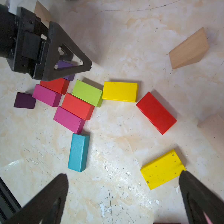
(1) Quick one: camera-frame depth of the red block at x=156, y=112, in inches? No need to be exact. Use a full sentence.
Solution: The red block at x=156, y=112 lies at roughly 8 in from the camera.
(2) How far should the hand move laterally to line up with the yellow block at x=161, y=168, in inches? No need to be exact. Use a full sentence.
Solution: Measured sideways from the fingers, the position of the yellow block at x=161, y=168 is 2 in right.
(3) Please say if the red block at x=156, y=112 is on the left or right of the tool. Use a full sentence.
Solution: The side of the gripper that the red block at x=156, y=112 is on is the right.
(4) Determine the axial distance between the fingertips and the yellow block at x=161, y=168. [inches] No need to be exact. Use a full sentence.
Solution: In the gripper's forward direction, the gap from the tips to the yellow block at x=161, y=168 measures 3 in.
